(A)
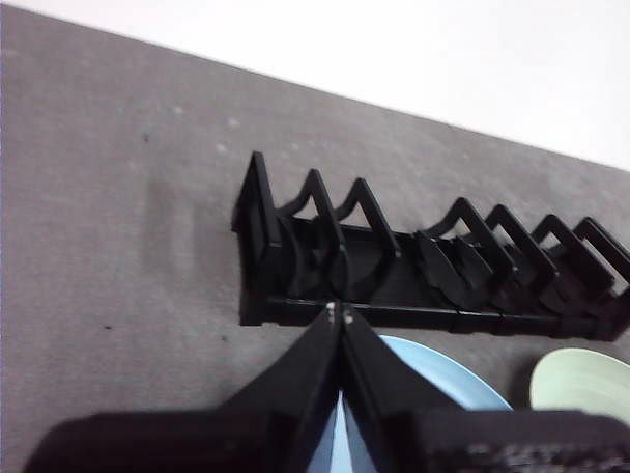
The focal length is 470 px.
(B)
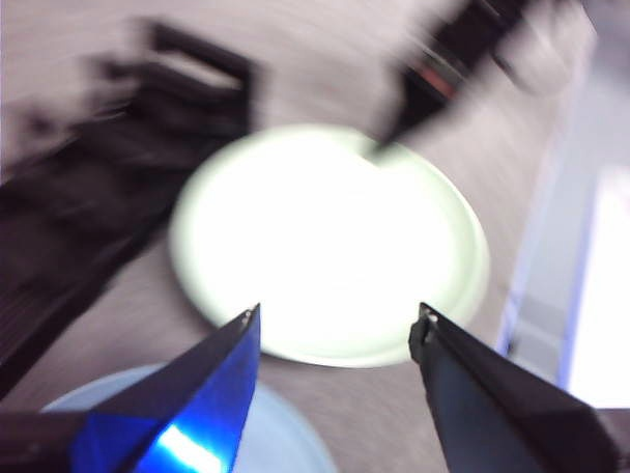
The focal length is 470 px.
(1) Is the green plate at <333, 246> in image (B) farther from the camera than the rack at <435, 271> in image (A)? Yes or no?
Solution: no
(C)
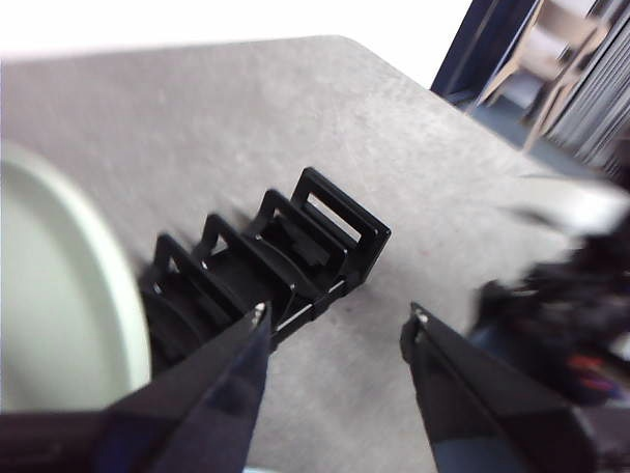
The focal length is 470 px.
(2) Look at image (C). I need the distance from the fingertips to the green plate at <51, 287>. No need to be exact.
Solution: 21 cm
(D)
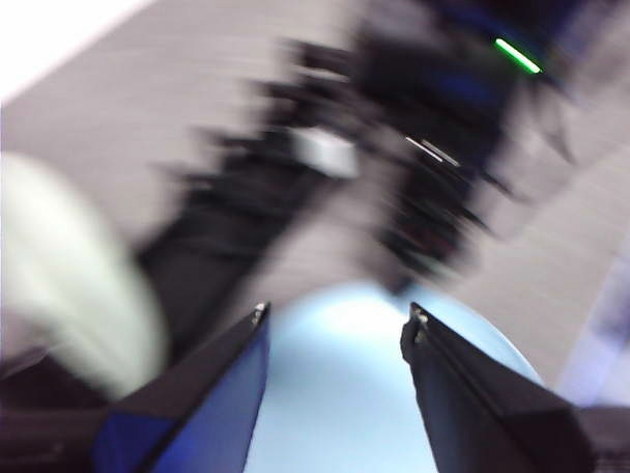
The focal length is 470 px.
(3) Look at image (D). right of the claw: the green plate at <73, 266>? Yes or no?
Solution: no
